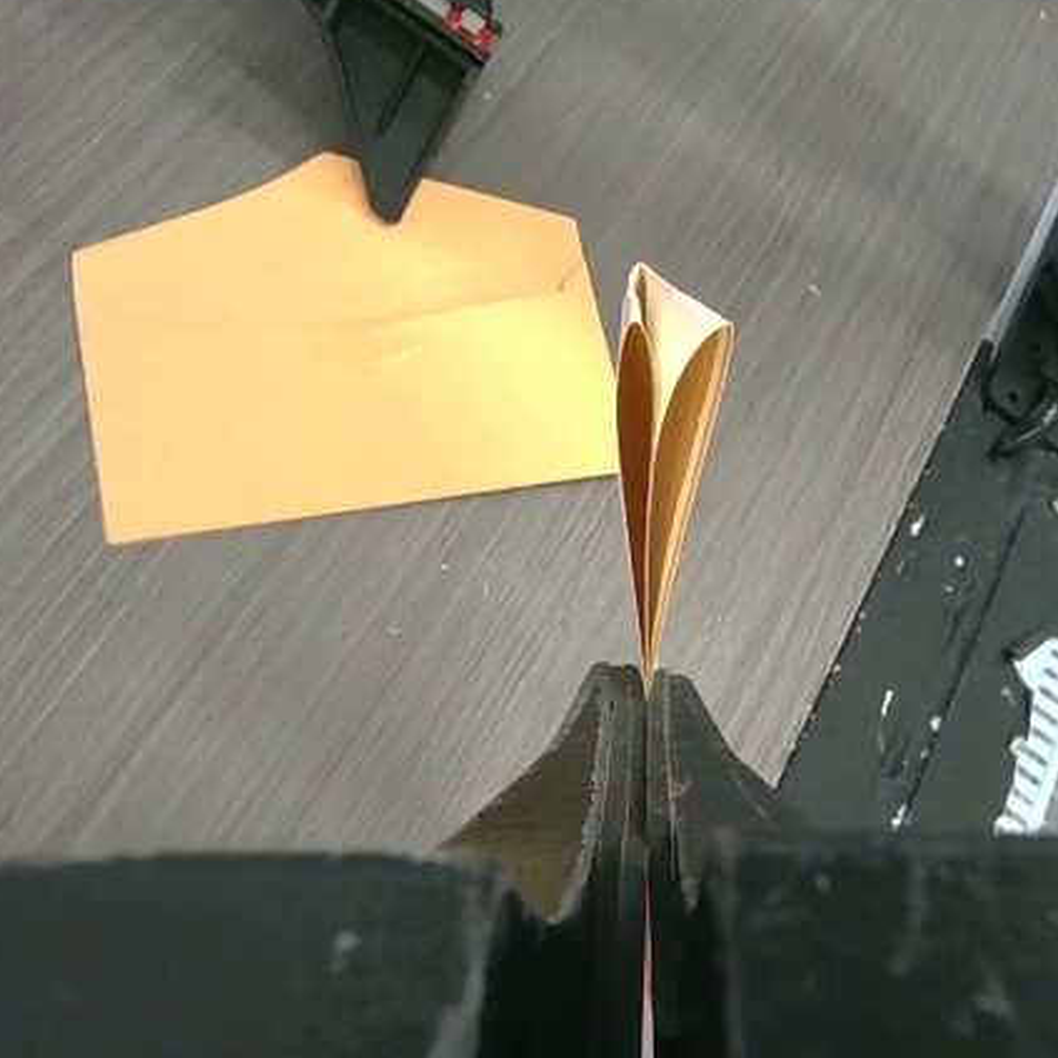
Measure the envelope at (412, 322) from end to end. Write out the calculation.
Physical span: about 21.9 cm
Endpoints: (85, 368), (592, 298)
Apparent span = sqrt((592 - 85)^2 + (368 - 298)^2) = 512 px
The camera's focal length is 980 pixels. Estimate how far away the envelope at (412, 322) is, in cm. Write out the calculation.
Distance from the camera = focal length * physical span / apparent span = 980 * 21.9 / 512 = 41.9 cm
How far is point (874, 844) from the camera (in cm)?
3.5
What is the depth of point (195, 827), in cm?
35.3
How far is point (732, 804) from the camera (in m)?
0.090
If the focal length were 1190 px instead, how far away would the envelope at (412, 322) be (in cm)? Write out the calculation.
Distance from the camera = focal length * physical span / apparent span = 1190 * 21.9 / 512 = 50.9 cm
